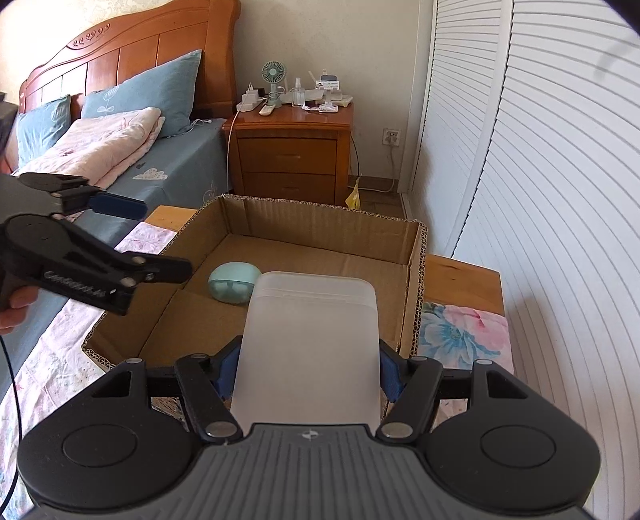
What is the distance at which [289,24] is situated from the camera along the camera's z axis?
96.3cm

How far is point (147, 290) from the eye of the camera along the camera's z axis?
0.871ft

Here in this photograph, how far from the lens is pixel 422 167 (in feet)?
4.003

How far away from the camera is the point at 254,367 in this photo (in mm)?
112

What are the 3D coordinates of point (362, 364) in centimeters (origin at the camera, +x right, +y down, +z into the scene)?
(2.0, 3.5, 11.1)

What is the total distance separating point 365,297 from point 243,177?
1.139 m

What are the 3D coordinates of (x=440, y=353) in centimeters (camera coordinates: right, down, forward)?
(13.0, 7.8, 27.1)

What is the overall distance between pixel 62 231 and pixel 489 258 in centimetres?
64.7

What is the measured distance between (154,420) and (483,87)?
82.0cm

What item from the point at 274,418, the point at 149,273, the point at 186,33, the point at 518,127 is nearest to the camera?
the point at 274,418

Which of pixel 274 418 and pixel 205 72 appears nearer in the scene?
pixel 274 418

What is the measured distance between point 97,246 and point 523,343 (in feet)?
1.741

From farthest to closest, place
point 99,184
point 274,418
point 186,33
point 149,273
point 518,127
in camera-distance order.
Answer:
1. point 186,33
2. point 99,184
3. point 518,127
4. point 149,273
5. point 274,418

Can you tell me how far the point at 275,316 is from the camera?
0.404 feet

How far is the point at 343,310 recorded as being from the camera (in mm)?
123

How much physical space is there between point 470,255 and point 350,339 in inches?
24.93

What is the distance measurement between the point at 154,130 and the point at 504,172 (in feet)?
3.590

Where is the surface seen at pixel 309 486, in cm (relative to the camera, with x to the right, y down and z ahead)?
(0.0, 3.6, 4.1)

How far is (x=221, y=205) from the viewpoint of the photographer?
36.1cm

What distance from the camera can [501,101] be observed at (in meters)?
0.432

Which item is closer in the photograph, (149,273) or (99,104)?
(149,273)

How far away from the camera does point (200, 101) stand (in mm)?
1075

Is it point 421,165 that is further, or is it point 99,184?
point 421,165
